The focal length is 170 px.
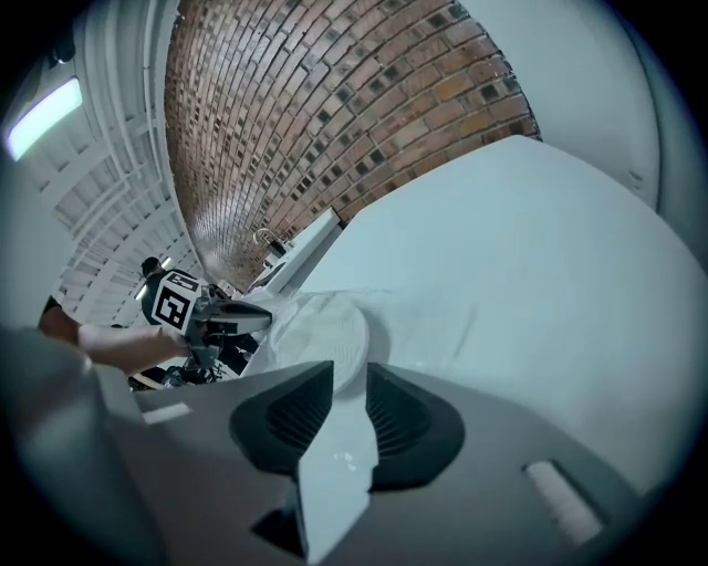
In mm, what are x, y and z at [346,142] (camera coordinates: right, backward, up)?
(-20, -508, 507)

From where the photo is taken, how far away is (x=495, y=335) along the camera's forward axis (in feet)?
0.28

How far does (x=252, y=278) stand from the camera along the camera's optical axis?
7.910ft

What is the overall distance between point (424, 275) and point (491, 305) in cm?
7.7

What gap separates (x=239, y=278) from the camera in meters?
2.92

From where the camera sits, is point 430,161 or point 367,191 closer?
point 430,161

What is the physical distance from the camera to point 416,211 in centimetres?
29.5

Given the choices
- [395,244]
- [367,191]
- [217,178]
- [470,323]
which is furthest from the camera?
[217,178]

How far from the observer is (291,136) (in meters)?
0.55

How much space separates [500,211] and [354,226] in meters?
0.42

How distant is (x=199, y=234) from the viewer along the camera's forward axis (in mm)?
2177

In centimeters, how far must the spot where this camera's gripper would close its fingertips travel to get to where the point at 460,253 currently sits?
15.0

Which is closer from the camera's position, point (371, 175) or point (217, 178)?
point (371, 175)

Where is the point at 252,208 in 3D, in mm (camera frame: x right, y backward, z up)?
(-716, -1047, 522)

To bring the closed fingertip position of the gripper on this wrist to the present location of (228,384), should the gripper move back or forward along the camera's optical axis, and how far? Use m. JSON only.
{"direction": "back", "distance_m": 0.047}

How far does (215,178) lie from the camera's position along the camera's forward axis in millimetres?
941

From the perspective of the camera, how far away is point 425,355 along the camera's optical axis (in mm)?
110

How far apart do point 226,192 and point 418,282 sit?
1515 mm

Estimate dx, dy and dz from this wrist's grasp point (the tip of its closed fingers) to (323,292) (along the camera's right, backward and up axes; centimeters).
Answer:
(-4.4, -18.7, 3.2)

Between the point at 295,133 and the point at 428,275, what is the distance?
772 mm

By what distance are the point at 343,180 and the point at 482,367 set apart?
2.445 feet

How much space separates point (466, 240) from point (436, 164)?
46.7cm

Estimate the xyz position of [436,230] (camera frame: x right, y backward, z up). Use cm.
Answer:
(11.5, -21.0, 6.9)

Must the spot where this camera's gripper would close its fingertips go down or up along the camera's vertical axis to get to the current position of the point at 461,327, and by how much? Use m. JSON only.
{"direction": "up", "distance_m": 0.019}

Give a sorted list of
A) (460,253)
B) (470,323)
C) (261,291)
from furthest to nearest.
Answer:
(261,291), (460,253), (470,323)

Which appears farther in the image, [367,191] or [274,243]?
[274,243]

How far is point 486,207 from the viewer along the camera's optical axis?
0.556 ft
